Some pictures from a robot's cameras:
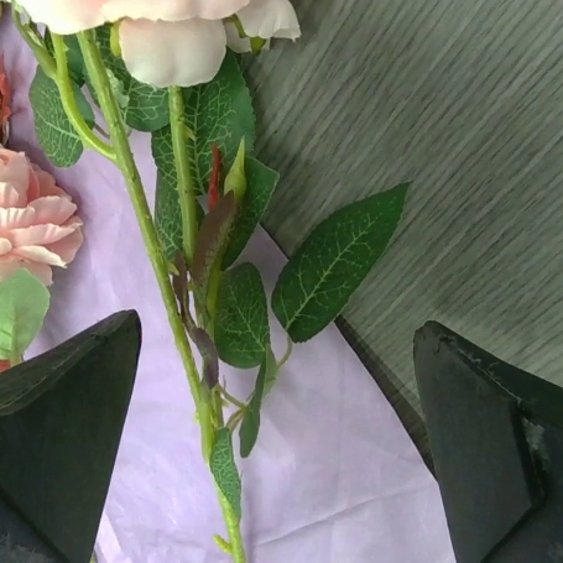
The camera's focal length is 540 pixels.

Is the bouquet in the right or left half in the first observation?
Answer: Left.
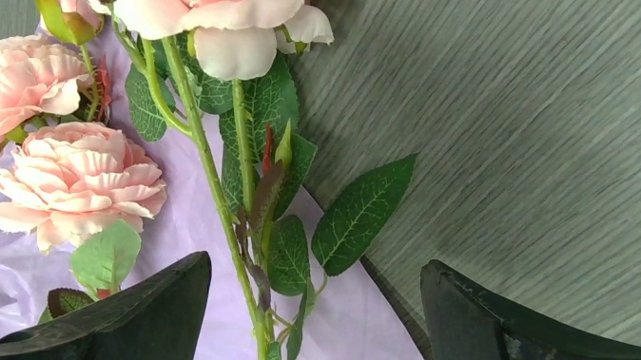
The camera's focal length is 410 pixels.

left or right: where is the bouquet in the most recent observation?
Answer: Left.
